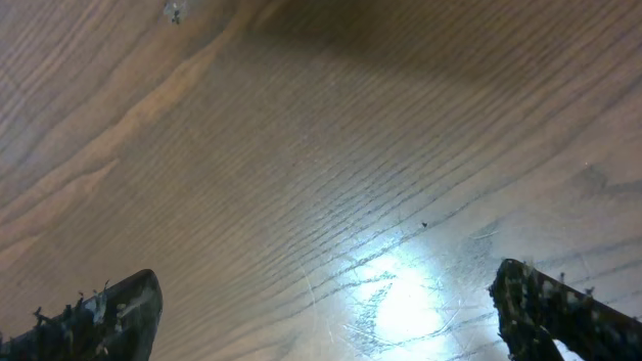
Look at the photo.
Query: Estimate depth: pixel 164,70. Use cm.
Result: 21.9 centimetres
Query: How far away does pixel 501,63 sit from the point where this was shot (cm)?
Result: 18.2 centimetres
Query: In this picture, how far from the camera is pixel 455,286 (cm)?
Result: 21.5 centimetres
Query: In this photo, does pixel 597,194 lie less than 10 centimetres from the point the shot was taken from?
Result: no
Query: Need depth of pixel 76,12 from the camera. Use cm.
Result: 22.1 centimetres
